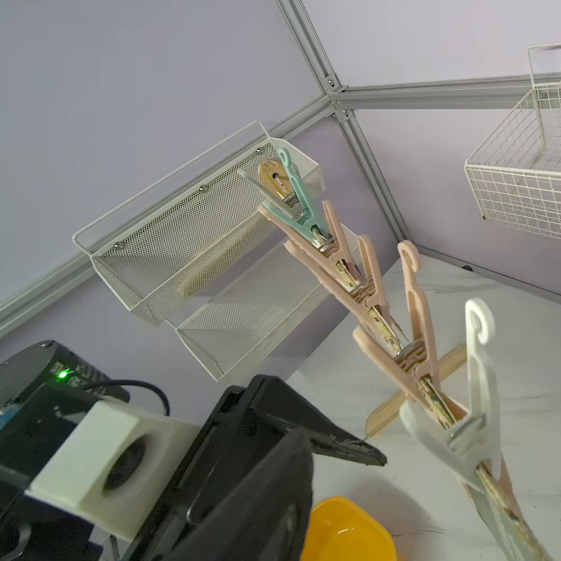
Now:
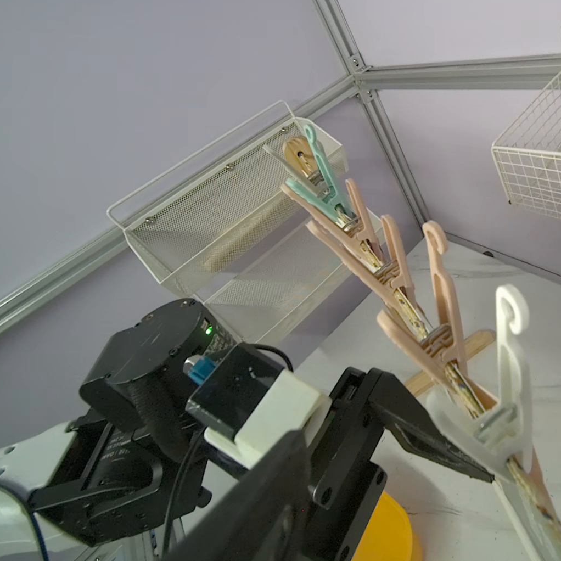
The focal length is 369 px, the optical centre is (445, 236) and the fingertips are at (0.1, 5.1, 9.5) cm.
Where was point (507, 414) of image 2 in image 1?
[476, 423]
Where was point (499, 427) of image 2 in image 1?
[468, 436]
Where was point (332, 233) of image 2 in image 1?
[308, 253]
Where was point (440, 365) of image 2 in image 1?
[414, 380]
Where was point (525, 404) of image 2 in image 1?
[493, 412]
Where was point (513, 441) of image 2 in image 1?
[482, 449]
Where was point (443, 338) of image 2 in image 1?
[417, 354]
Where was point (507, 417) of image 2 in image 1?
[476, 426]
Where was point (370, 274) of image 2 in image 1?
[346, 293]
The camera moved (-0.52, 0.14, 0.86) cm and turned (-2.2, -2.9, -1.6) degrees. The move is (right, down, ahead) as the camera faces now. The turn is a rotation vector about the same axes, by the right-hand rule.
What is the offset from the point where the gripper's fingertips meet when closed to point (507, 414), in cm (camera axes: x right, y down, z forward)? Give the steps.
Same point in image 1: (476, 423)
Lens distortion: small
Corrected for the turn = (476, 423) rotated by (2.2, 2.9, 1.6) degrees = (489, 407)
Shift in x = 489 - 507 = -18 px
Pixels from centre = 489 - 445 = 44 px
Depth = (focal length * move right - pixels from centre * move ahead) / shift = (369 * (-0.52) - 44 * 0.86) / (-18) = (-191.88 - 37.84) / (-18) = -229.72 / (-18) = 12.8 cm
Right of the camera ≈ 2.2 cm
Down from the camera ≈ 5.8 cm
From the fingertips = (right, down, depth) - fingertips = (2.2, 5.8, 12.8) - (0.1, 5.1, 9.5) = (2.1, 0.7, 3.3) cm
Between the fingers? no
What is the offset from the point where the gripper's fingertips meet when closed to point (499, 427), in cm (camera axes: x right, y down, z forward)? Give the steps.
Same point in image 1: (468, 436)
Lens distortion: small
Corrected for the turn = (468, 436) rotated by (2.2, 2.9, 1.6) degrees = (481, 420)
Shift in x = 481 - 499 = -18 px
Pixels from centre = 481 - 445 = 36 px
Depth = (focal length * move right - pixels from centre * move ahead) / shift = (369 * (-0.52) - 36 * 0.86) / (-18) = (-191.88 - 30.96) / (-18) = -222.84 / (-18) = 12.4 cm
Right of the camera ≈ 1.8 cm
Down from the camera ≈ 6.0 cm
From the fingertips = (right, down, depth) - fingertips = (1.8, 6.0, 12.4) - (0.1, 5.1, 9.5) = (1.7, 0.9, 2.9) cm
Between the fingers? no
